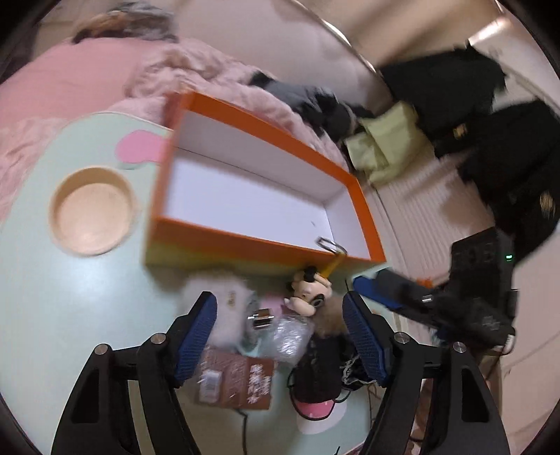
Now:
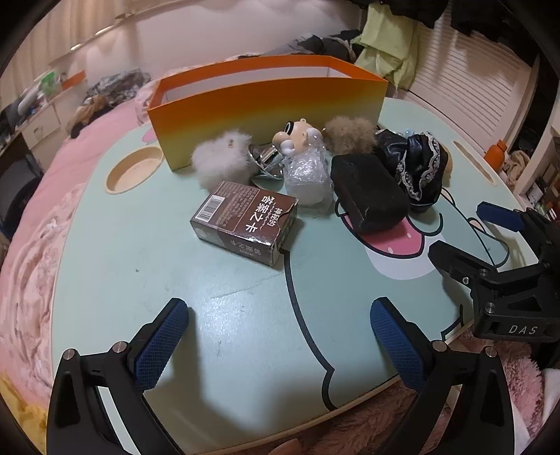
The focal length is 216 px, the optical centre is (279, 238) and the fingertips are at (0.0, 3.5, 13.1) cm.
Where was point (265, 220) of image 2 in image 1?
[260, 390]
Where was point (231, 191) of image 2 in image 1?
[224, 364]
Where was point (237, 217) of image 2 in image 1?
[238, 393]
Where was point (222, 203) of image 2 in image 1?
[219, 379]
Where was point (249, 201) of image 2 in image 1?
[241, 374]
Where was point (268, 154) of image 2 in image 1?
[263, 316]
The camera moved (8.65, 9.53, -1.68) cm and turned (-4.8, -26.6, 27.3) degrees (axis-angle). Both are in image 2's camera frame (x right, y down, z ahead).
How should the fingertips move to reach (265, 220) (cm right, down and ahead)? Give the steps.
Match in image 1: (260, 390)
Lens distortion: too large to triangulate
Depth by eye ≈ 11.6 cm
Right of the camera = (x - centre x) × depth / focal length = (265 - 279) × 11.6 / 216 = -0.8 cm
Down from the camera = (y - centre y) × depth / focal length = (220 - 238) × 11.6 / 216 = -1.0 cm
From the fingertips = (right, down, depth) - fingertips = (-0.8, -1.0, 11.6) - (0.0, 3.5, 13.1) = (-0.8, -4.5, -1.5) cm
Between the fingers? no
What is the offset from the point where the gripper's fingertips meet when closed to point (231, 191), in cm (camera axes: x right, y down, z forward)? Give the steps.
Match in image 1: (224, 364)
Lens distortion: large, but it mostly cancels out here
Without the rotation = (224, 364) rotated by (4.8, 26.6, -27.3) degrees = (383, 334)
Parallax in x = 383 - 231 = 152 px
Pixels from centre = 383 - 279 = 104 px
Depth = (focal length × move right - pixels from centre × move ahead) / parallax = (216 × 8.65 - 104 × (-1.68)) / 152 = (1868.4 - (-174.72)) / 152 = 2043.12 / 152 = 13.4 cm
Right of the camera = (x - centre x) × depth / focal length = (231 - 279) × 13.4 / 216 = -3.0 cm
Down from the camera = (y - centre y) × depth / focal length = (191 - 238) × 13.4 / 216 = -2.9 cm
From the fingertips = (right, down, depth) - fingertips = (-3.0, -2.9, 13.4) - (0.0, 3.5, 13.1) = (-3.0, -6.4, 0.3) cm
Between the fingers? no
